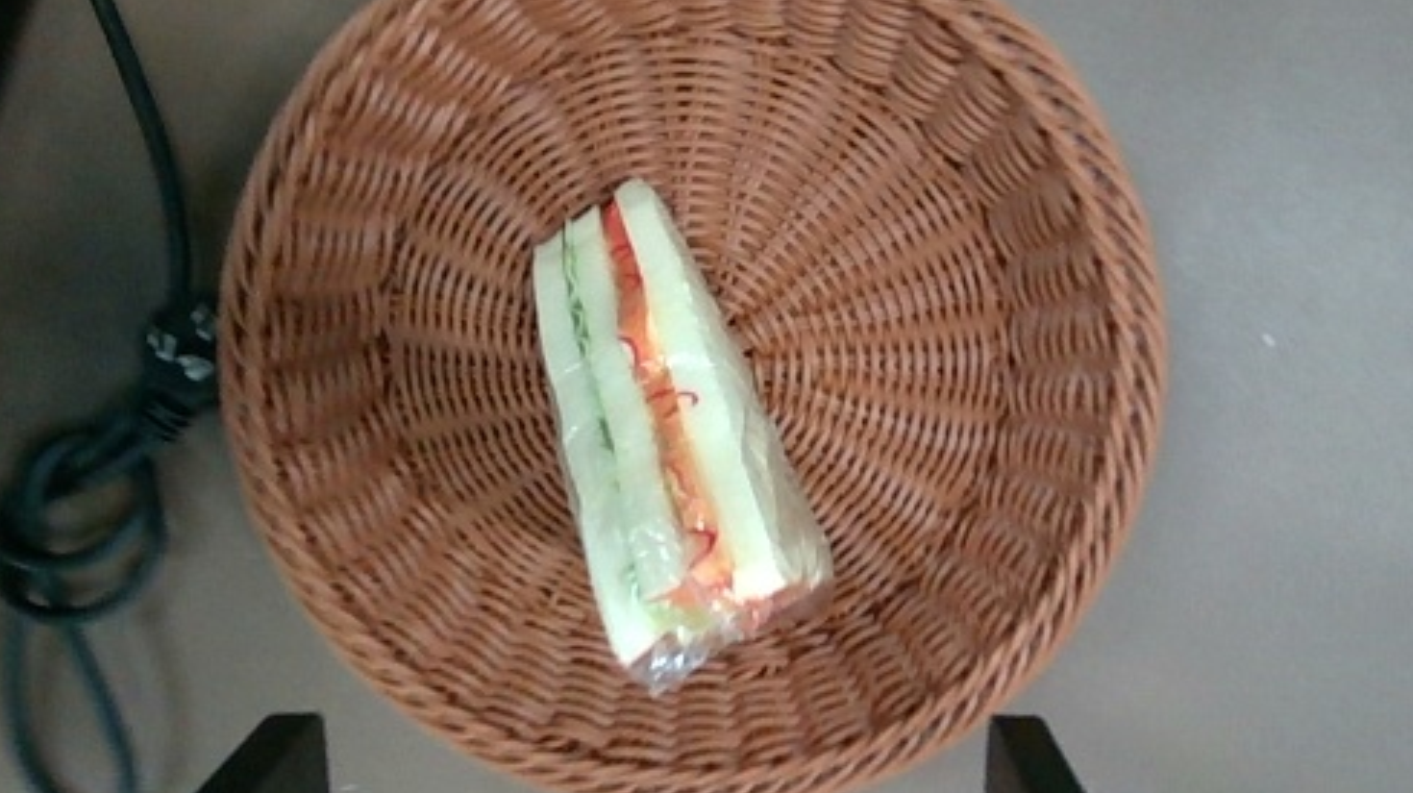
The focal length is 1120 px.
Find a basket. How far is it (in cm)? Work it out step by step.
Location: (892, 183)
Opposite edges: (226, 347), (1160, 347)
Size in pixels = 1160 - 226 = 934 px
Real size ~ 28.7 cm
Distance = focal length * real size / size in pixels = 1120 * 28.7 / 934 = 34.4 cm
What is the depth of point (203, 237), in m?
0.40
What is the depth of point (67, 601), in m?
0.42
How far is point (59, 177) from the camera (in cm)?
39.5
